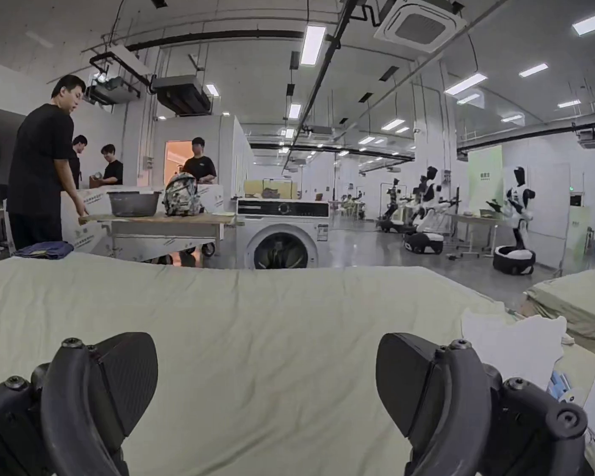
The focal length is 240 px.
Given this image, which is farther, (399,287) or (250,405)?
(399,287)

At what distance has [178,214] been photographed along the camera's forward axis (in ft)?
4.41

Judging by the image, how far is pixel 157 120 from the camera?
5.48 meters

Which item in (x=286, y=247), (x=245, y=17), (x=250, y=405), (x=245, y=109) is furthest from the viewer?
(x=245, y=109)

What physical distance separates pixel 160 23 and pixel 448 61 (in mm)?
7502

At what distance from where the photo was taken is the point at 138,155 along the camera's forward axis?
491.7 centimetres

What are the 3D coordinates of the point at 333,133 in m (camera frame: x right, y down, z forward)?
(1.269, -3.480, 7.589)

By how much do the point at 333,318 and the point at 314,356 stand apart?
165mm

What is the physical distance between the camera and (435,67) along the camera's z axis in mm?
5236

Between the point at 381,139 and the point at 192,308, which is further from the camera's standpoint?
the point at 381,139

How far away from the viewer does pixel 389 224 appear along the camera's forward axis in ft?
20.93

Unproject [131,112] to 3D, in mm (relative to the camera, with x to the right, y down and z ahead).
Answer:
(-4230, -3268, 4655)

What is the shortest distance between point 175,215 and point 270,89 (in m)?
7.41

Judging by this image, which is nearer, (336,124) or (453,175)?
(453,175)

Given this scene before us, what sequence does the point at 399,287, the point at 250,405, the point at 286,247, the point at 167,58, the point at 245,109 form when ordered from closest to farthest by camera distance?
1. the point at 250,405
2. the point at 399,287
3. the point at 286,247
4. the point at 167,58
5. the point at 245,109

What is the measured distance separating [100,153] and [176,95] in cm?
235.0

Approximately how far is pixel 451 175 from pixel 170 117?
8.09m

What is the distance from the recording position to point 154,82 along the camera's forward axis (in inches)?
157.66

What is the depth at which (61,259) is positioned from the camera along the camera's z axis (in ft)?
2.28

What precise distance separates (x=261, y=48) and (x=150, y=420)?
7371 millimetres

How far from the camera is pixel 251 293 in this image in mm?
713

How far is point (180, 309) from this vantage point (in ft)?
1.82

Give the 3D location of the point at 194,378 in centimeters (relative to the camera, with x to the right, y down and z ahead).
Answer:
(-16.4, 24.1, 33.6)
